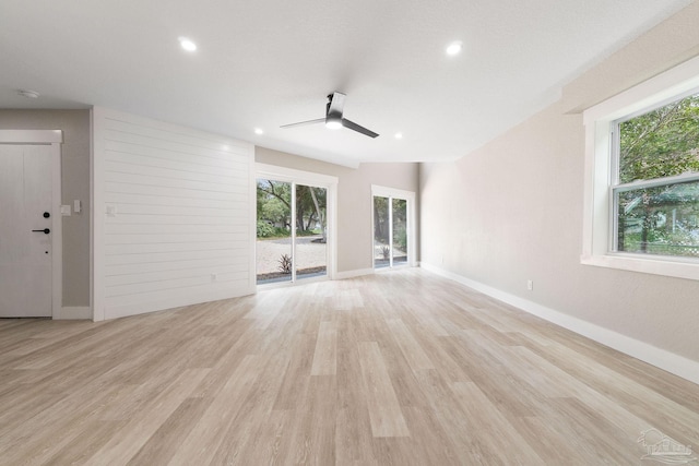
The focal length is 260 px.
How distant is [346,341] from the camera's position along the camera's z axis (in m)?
2.51

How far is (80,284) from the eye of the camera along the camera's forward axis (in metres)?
3.28

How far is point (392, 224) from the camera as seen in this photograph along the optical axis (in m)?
7.13

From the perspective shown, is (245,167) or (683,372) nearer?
(683,372)

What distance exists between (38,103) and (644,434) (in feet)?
19.7

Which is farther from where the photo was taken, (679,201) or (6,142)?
(6,142)

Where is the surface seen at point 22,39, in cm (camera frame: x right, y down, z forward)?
(-250, -148, 201)

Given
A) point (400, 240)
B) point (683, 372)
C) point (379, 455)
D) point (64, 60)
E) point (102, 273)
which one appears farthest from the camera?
point (400, 240)

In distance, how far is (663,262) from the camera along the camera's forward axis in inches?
79.4

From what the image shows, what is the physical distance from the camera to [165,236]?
3654 mm

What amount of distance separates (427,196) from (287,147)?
12.8 feet

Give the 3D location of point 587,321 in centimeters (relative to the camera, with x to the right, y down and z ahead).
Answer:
(237, 88, 262)

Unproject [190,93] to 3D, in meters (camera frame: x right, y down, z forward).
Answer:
(-1.70, -1.50, 2.81)

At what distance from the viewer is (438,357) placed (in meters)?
2.16

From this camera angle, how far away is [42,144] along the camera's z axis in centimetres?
329

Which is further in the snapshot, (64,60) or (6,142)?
(6,142)

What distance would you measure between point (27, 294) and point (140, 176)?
198 cm

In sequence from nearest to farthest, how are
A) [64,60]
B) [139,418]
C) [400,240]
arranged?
1. [139,418]
2. [64,60]
3. [400,240]

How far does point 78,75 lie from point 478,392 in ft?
14.2

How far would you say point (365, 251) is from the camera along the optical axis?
6.38 metres

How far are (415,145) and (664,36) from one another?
2.86 meters

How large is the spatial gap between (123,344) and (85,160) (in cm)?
242

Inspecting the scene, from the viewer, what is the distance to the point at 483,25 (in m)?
1.84
